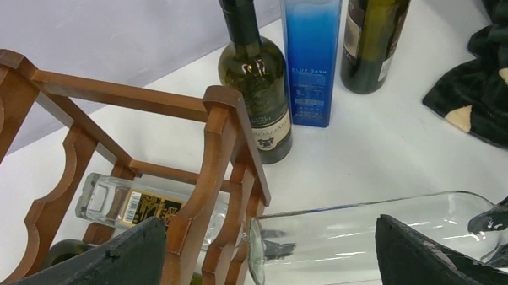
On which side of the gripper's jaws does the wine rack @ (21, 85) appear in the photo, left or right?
left

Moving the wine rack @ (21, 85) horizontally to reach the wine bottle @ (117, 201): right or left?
right

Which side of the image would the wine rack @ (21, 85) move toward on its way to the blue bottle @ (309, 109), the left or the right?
right

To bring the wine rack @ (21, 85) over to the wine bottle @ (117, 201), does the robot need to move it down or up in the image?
down

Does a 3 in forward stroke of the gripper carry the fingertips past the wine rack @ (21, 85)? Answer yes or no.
no

